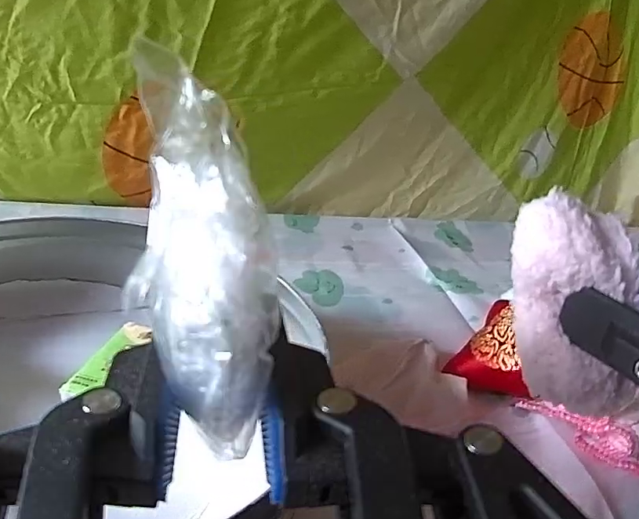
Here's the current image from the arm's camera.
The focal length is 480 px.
range to point (540, 1): 49.1 cm
depth to point (303, 52): 44.7 cm
z offset point (128, 91) from point (98, 484): 35.8 cm
